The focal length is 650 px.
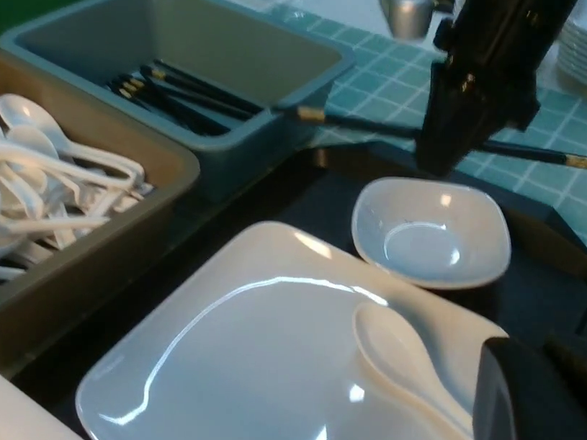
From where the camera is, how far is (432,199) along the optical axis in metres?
0.585

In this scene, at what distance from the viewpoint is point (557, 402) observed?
9.5 centimetres

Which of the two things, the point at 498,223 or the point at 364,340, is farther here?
the point at 498,223

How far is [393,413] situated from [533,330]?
140 millimetres

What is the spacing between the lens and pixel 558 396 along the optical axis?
96 mm

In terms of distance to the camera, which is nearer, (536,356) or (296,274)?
(536,356)

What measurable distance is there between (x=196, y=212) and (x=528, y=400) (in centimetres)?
50.9

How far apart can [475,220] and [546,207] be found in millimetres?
62

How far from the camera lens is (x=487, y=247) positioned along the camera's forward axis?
541mm

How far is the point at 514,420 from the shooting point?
94 millimetres

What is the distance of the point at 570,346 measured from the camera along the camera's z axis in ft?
0.358

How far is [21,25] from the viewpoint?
2.170ft

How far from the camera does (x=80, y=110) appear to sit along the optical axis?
56.5cm

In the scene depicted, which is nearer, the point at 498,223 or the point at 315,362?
the point at 315,362

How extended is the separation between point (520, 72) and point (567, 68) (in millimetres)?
429

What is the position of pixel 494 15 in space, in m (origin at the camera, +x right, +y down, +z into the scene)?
(0.121, -0.123, 0.395)

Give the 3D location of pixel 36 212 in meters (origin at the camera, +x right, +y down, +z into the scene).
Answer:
(-0.191, -0.006, 0.481)
